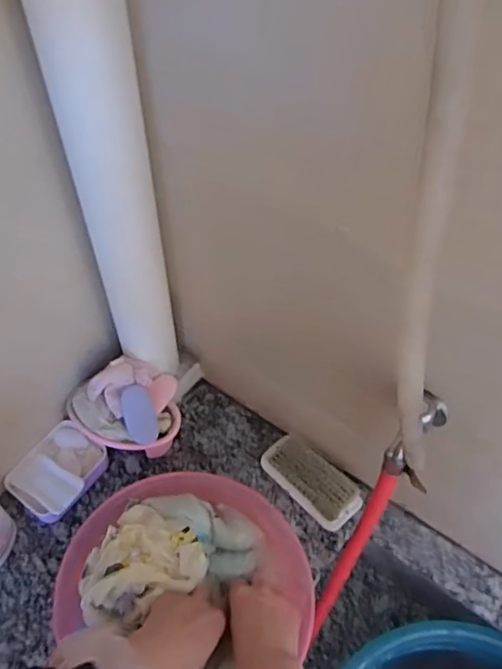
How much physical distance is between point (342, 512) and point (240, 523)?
0.156 m

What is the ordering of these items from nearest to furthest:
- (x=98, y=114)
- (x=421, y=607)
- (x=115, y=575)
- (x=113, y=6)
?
(x=113, y=6)
(x=98, y=114)
(x=115, y=575)
(x=421, y=607)

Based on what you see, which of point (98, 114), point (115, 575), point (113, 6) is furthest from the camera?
point (115, 575)

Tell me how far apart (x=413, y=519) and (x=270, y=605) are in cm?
27.1

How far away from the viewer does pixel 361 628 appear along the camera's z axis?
859 millimetres

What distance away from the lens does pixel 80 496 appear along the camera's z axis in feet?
2.552

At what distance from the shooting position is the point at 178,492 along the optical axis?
27.57 inches

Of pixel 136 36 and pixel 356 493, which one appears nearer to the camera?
pixel 136 36

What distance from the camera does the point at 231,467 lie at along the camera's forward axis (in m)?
0.819

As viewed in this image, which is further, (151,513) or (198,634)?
(151,513)

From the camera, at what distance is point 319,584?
72.7cm

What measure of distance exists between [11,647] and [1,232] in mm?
492

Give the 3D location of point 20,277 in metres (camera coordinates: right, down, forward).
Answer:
(-0.275, -0.067, 0.692)

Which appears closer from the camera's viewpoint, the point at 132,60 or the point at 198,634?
the point at 132,60

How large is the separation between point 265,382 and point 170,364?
0.443ft

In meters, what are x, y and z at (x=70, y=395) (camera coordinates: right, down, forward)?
(-0.250, 0.086, 0.793)

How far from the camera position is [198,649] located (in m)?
0.546

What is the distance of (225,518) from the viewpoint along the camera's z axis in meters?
0.683

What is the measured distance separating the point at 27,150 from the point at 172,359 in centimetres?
32.2

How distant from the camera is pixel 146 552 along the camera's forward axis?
61.5 cm

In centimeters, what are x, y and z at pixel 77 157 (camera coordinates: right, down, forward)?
(-15.9, -15.9, 54.4)

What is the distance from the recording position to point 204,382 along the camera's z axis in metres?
0.896

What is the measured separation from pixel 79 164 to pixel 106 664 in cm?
43.9
